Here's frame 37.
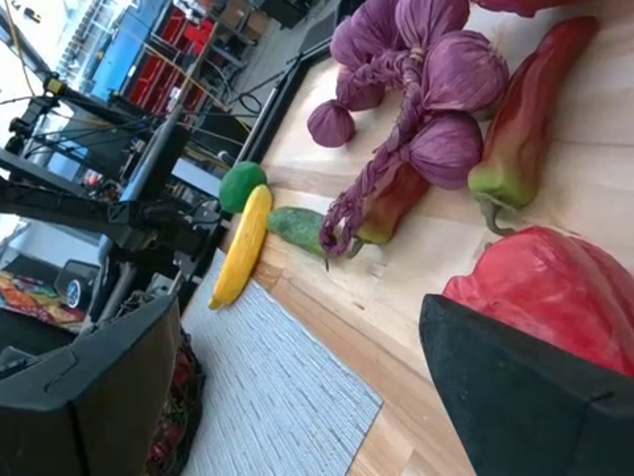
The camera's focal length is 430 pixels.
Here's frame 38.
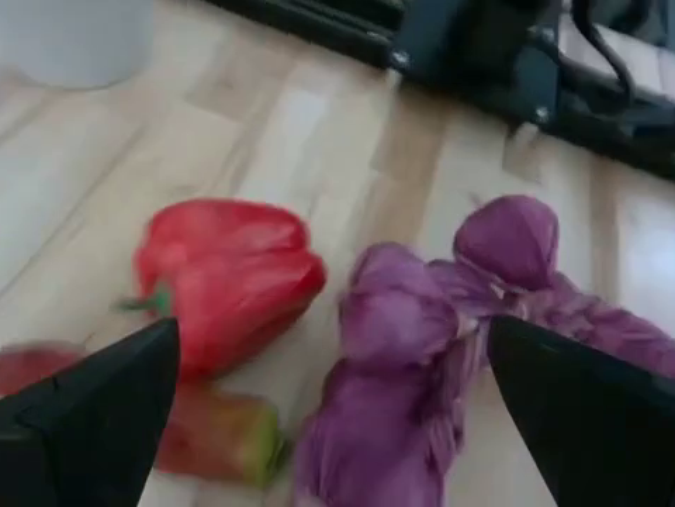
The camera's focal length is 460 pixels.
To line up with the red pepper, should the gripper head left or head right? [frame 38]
left
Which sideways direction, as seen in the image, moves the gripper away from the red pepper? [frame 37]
left
